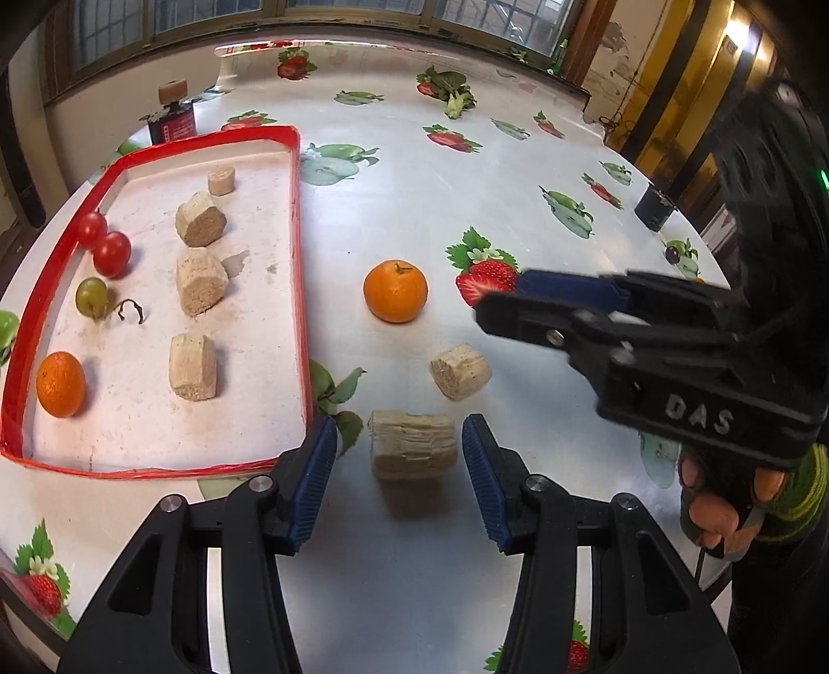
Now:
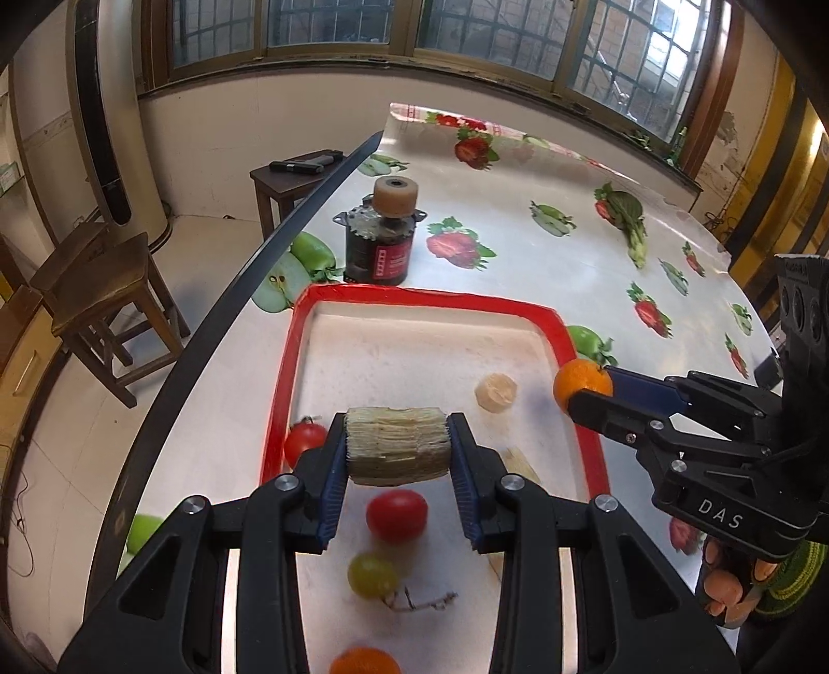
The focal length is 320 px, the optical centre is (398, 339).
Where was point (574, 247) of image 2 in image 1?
[372, 109]
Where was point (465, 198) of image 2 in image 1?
[272, 98]
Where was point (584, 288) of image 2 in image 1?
[362, 126]
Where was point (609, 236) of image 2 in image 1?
[424, 104]
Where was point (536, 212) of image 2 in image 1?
[340, 96]
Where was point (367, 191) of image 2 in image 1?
hidden
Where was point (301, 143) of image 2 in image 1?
hidden
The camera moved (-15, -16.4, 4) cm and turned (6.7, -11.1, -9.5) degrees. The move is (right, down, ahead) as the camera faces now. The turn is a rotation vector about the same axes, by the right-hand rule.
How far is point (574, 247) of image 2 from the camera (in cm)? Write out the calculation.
Same point in image 1: (372, 109)
Lens distortion: too large to triangulate
Depth by eye ~ 37.2 cm
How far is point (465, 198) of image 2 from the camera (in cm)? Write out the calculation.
Same point in image 1: (272, 98)
Lens distortion: too large to triangulate
Depth by eye ~ 39.9 cm
